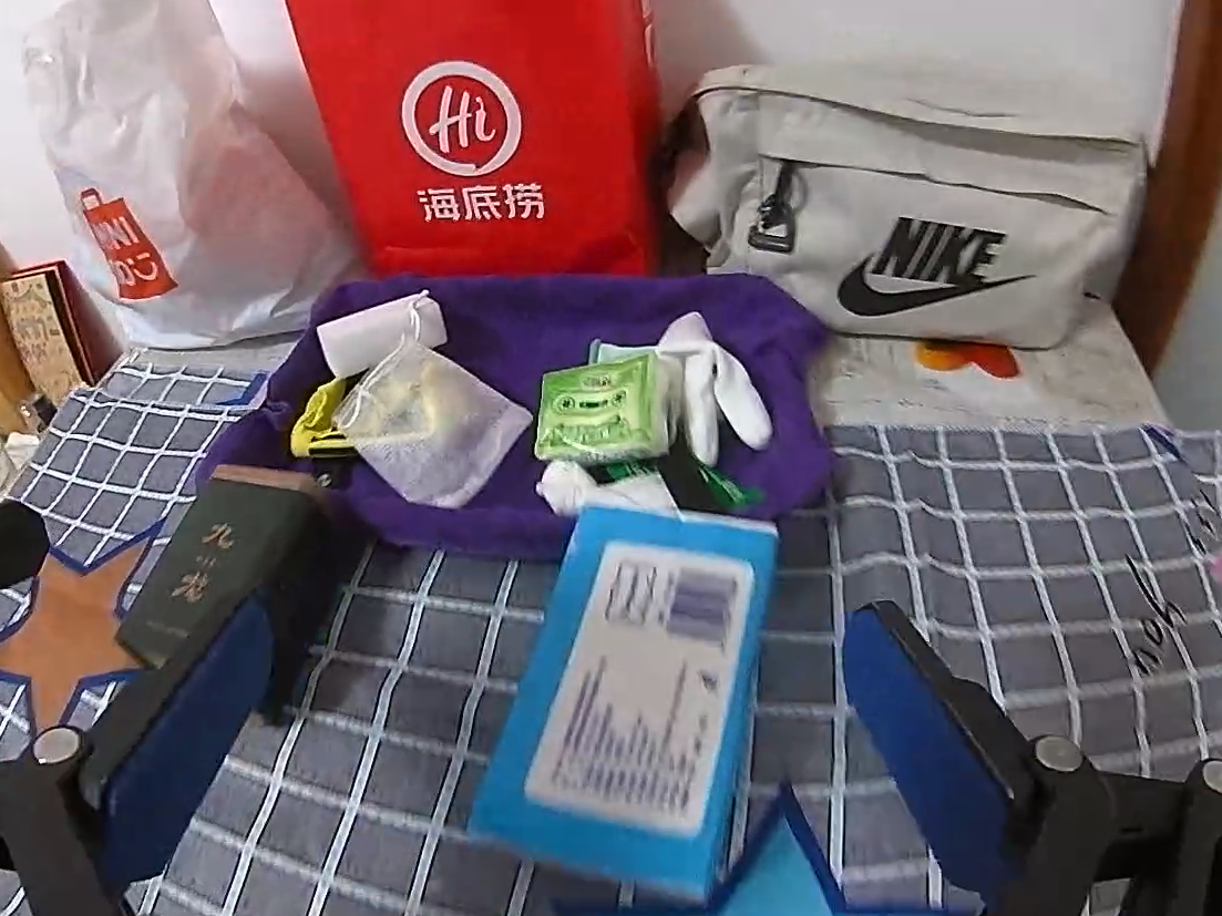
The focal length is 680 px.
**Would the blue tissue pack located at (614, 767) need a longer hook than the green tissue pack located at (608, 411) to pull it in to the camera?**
no

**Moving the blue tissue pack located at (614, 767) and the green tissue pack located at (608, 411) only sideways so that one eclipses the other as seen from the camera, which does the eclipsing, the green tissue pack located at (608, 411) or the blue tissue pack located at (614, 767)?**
the blue tissue pack

